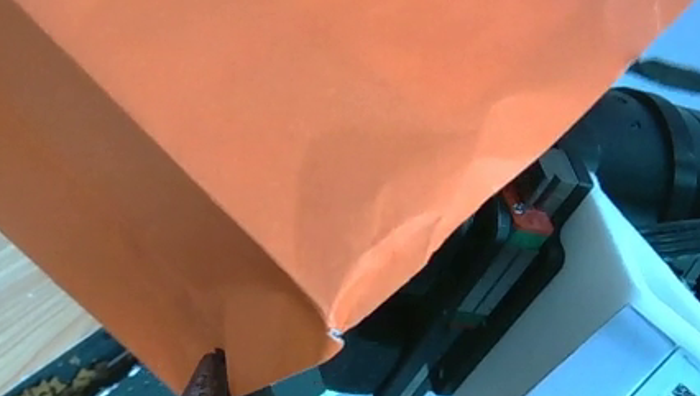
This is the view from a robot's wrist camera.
From where this photo was taken, how far away is the point at (337, 219) in cm? Roughly is fine. Reply in plain English.
Answer: The estimated depth of the point at (337, 219) from the camera is 11 centimetres.
For this image, determine the depth of the point at (523, 128). I need it in cm. Roughly is fine. Reply in plain English.
Answer: Relative to the camera, the point at (523, 128) sits at a depth of 12 centimetres.
Looking at this photo, what's the depth of the point at (283, 244) in cm? Roughly is fine. Reply in plain English.
Answer: The range from the camera to the point at (283, 244) is 11 centimetres.
Work out how far the point at (73, 334) is from the camera's viewpoint. I need it in cm. Roughly is fine. Reply in plain English.
Answer: The distance from the camera to the point at (73, 334) is 35 centimetres.
